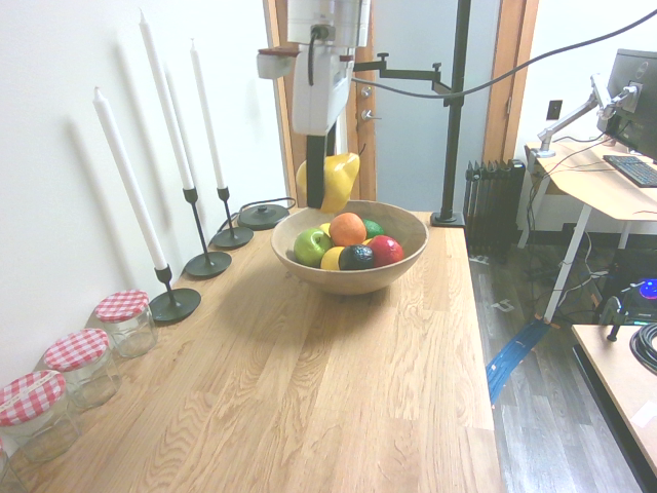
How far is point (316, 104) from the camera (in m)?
0.401
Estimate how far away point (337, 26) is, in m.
0.418
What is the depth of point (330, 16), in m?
0.413
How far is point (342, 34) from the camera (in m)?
0.423
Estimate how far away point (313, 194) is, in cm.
51.3
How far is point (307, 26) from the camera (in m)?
0.423
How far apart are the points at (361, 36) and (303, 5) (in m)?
0.068
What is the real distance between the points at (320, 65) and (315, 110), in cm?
4.1
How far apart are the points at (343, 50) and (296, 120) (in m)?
0.105
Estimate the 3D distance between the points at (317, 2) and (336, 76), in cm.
7.4
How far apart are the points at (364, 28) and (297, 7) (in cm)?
7.4
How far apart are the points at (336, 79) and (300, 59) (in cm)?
7.3
